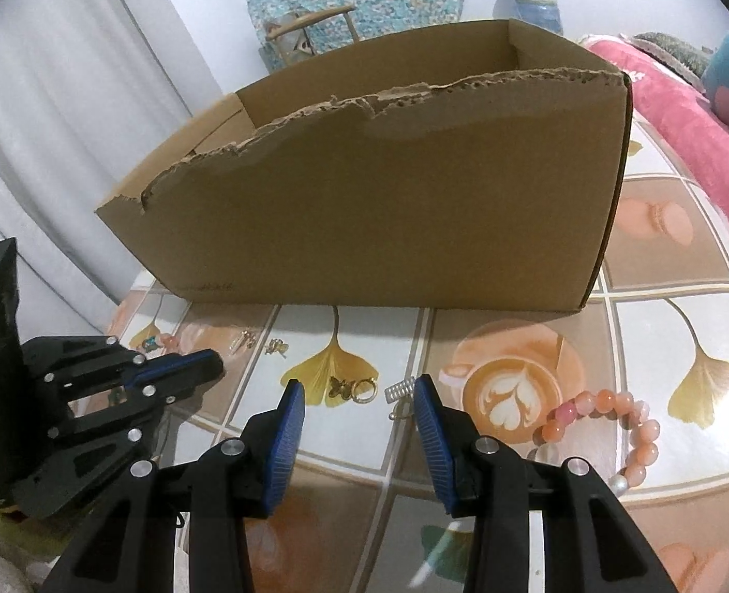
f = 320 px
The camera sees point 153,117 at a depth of 111 centimetres.
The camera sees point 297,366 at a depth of 17 centimetres.
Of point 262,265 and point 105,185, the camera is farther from point 105,185.
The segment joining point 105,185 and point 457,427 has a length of 147 centimetres.
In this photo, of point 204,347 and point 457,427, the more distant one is point 204,347.
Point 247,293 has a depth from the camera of 20 centimetres.
